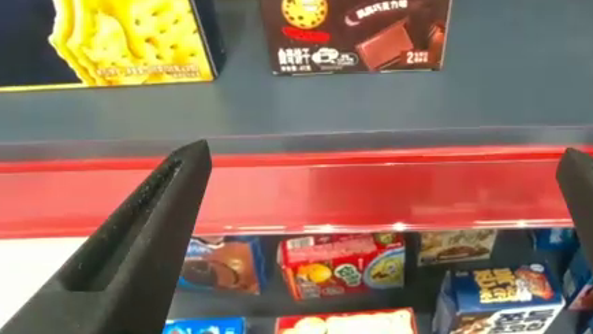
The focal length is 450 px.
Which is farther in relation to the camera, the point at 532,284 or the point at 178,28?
the point at 532,284

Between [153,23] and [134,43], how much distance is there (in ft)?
0.054

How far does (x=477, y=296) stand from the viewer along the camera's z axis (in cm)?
43.6

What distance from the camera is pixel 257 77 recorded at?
0.243 meters

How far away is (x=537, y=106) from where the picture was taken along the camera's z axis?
207 mm

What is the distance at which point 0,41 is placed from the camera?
24.3 centimetres

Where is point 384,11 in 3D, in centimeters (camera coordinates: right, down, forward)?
(4.1, -7.2, 20.7)

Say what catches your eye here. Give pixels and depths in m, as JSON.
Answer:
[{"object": "red rail", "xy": [362, 195], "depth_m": 0.204}]

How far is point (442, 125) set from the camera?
0.203m

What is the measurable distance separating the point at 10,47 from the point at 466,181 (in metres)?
0.236

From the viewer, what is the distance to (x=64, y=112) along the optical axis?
245 millimetres

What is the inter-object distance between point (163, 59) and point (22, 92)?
0.087 metres

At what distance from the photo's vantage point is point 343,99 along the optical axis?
22.3 cm

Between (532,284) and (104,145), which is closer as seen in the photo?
(104,145)

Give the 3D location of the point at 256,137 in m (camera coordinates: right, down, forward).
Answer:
(-0.018, -0.014, 0.215)

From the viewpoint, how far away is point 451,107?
0.211 meters

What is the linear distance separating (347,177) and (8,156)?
0.168m
